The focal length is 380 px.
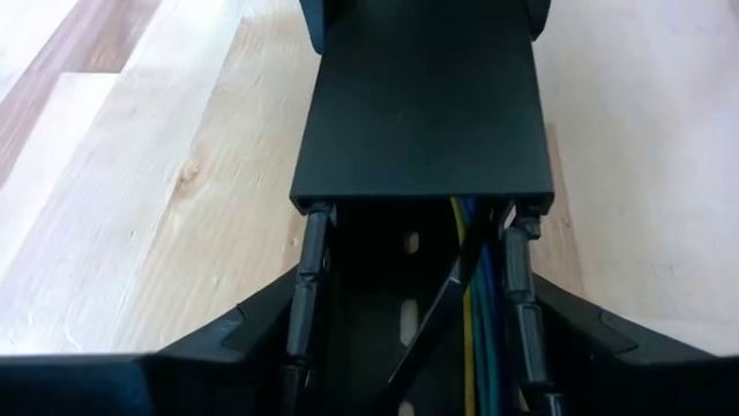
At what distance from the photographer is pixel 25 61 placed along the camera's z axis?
0.502 ft

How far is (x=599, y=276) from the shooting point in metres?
0.104

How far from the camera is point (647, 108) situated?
0.420ft

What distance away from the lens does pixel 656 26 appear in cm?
14.5

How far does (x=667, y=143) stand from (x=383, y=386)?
0.118 metres

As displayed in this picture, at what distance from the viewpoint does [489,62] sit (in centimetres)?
9.3

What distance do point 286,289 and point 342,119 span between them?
4.1 cm

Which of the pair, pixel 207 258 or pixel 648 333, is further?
pixel 207 258

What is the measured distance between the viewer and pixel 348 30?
0.334 feet

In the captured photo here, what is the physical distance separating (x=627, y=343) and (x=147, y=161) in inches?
5.66

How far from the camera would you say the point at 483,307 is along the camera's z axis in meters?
0.084

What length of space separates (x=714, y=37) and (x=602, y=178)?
83 mm

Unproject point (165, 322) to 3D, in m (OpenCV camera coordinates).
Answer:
(-0.059, 0.032, 0.105)

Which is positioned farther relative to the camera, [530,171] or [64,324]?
[64,324]

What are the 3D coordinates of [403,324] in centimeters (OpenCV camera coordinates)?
(0.8, 3.0, 10.0)

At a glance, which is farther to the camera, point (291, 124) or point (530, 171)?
point (291, 124)

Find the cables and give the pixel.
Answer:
(476, 303)

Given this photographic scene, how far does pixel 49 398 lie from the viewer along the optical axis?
0.036 metres
